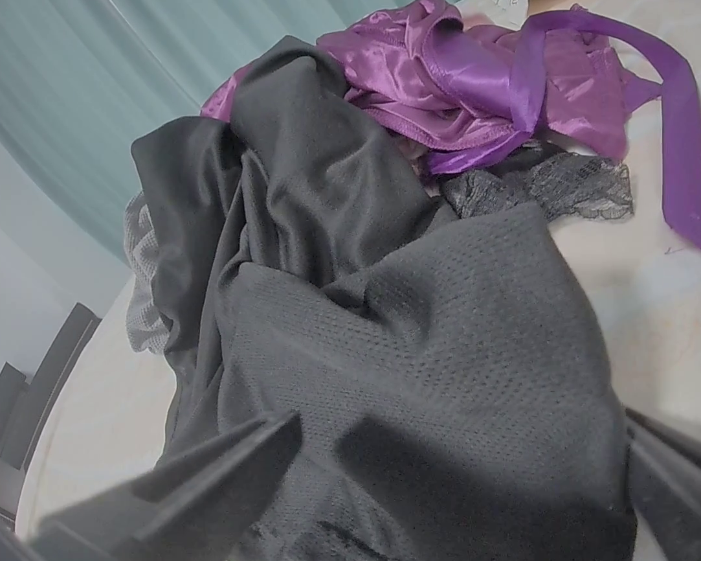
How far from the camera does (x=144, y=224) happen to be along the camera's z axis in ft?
0.945

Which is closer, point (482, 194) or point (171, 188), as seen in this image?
point (482, 194)

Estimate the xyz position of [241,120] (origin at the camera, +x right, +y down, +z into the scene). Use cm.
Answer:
(-7.6, -10.3, 20.9)

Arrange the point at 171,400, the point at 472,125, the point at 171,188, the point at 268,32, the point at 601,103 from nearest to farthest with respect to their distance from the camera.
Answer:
the point at 601,103 → the point at 472,125 → the point at 171,188 → the point at 171,400 → the point at 268,32

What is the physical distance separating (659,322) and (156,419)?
0.333 metres

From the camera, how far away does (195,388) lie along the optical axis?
0.186 m

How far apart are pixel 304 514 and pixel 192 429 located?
91mm

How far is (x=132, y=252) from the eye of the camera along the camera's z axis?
284 mm

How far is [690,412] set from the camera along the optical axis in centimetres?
5.1

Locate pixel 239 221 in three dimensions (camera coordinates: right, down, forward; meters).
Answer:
(-0.069, -0.034, 0.205)

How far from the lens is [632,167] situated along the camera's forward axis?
0.317ft

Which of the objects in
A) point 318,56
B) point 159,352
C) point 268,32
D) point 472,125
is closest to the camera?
point 472,125

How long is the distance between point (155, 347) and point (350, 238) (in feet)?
0.794

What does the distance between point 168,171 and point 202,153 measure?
1.22 inches

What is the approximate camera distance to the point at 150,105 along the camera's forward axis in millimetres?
1482

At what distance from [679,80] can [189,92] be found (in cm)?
178.5

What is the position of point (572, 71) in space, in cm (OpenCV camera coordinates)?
(10.3, -10.2, 11.9)

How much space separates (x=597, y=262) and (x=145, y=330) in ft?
1.071

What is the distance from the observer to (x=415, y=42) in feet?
0.538

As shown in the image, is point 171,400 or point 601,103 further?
point 171,400

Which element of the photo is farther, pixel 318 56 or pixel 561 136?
pixel 318 56

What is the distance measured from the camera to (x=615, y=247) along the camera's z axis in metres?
0.089

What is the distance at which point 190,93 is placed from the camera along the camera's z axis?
55.60 inches
